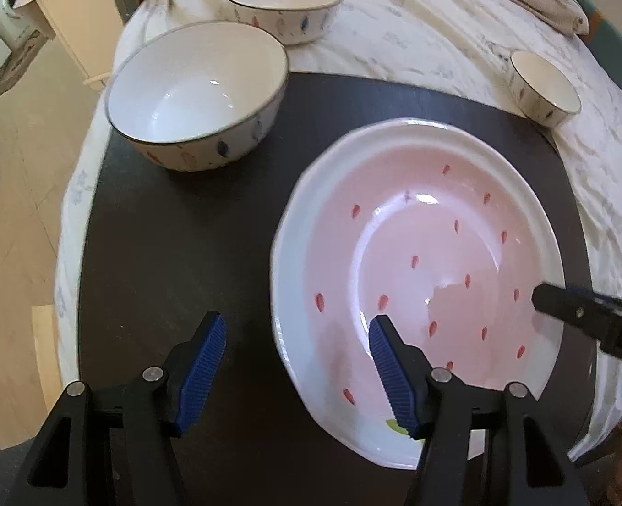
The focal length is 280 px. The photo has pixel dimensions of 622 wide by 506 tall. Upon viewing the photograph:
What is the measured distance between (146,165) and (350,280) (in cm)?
16.1

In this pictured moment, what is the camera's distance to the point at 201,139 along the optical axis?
0.118 m

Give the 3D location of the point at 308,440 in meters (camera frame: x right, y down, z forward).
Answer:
(0.000, 0.113, 0.143)

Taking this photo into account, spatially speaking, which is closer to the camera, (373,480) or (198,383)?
(198,383)

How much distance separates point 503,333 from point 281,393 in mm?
148

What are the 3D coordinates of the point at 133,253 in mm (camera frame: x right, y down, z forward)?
(-115, 0, 157)

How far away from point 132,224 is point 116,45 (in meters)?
0.240

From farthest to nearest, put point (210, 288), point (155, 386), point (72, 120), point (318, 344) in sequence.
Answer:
point (72, 120) > point (210, 288) > point (318, 344) > point (155, 386)

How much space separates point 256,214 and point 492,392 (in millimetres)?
155

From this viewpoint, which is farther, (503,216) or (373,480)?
(503,216)

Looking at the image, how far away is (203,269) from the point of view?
0.161m

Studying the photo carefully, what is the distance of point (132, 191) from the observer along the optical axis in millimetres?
166

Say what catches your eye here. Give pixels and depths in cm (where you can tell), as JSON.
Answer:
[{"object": "small bowl", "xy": [543, 88]}, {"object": "large bowl", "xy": [198, 95], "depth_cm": 16.6}, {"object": "plate", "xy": [412, 282], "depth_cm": 15.4}, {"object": "dark table", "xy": [184, 246], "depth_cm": 16.2}, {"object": "cloth", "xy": [422, 30], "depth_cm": 25.6}]

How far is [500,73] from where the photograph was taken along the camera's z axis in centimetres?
25.7

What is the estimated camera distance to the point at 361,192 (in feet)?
0.502

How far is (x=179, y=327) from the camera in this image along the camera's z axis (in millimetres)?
151

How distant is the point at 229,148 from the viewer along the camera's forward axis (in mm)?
138

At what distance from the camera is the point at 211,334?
99 mm
